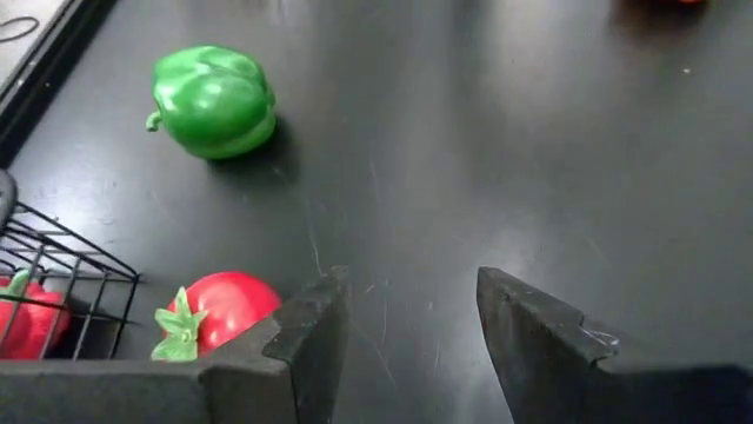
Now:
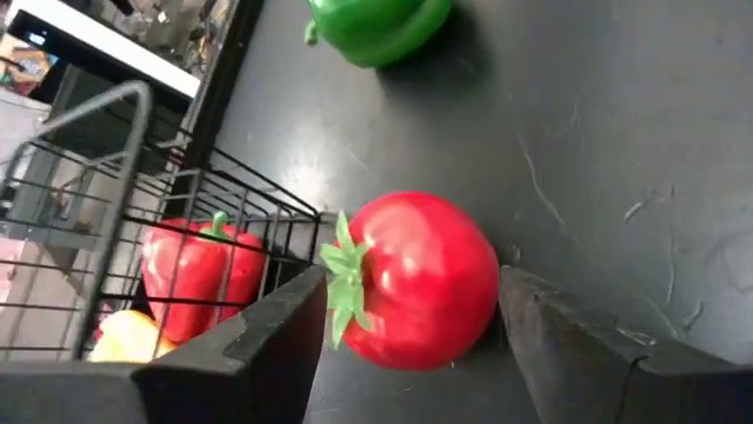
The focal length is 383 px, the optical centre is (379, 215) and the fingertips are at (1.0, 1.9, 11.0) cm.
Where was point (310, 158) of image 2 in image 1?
[130, 221]
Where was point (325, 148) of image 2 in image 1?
[146, 215]
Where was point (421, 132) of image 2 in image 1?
[236, 214]
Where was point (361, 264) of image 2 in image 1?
[198, 327]
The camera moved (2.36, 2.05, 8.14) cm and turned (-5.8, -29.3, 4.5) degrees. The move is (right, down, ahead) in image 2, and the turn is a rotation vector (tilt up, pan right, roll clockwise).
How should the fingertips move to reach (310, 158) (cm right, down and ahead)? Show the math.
In image 1: (130, 221)
Lens distortion: small
Corrected for the turn = (130, 221) rotated by (5.8, 29.3, -4.5) degrees = (353, 193)
Shift in x = 353 - 310 = 43 px
Pixels from centre = 353 - 379 = -26 px
Depth = (focal length * move right - pixels from centre * move ahead) / shift = (383 * 2.36 - (-26) * 8.14) / 43 = (903.88 - (-211.64)) / 43 = 1115.52 / 43 = 25.9 cm
Right of the camera = (x - centre x) * depth / focal length = (310 - 379) * 25.9 / 383 = -4.7 cm
Down from the camera = (y - centre y) * depth / focal length = (158 - 215) * 25.9 / 383 = -3.9 cm
From the fingertips = (right, down, depth) - fingertips = (-4.7, -3.9, 25.9) - (1.0, 1.9, 11.0) = (-5.7, -5.8, 14.9) cm
Between the fingers? no
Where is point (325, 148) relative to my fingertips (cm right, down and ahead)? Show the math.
In image 1: (146, 215)
Lens distortion: small
Corrected for the turn = (146, 215) rotated by (5.8, 29.3, -4.5) degrees = (364, 187)
Shift in x = 364 - 325 = 39 px
Pixels from centre = 364 - 379 = -15 px
Depth = (focal length * move right - pixels from centre * move ahead) / shift = (383 * 2.36 - (-15) * 8.14) / 39 = (903.88 - (-122.1)) / 39 = 1025.98 / 39 = 26.3 cm
Right of the camera = (x - centre x) * depth / focal length = (325 - 379) * 26.3 / 383 = -3.7 cm
Down from the camera = (y - centre y) * depth / focal length = (148 - 215) * 26.3 / 383 = -4.6 cm
From the fingertips = (right, down, depth) - fingertips = (-3.7, -4.6, 26.3) - (1.0, 1.9, 11.0) = (-4.7, -6.5, 15.3) cm
Between the fingers? no
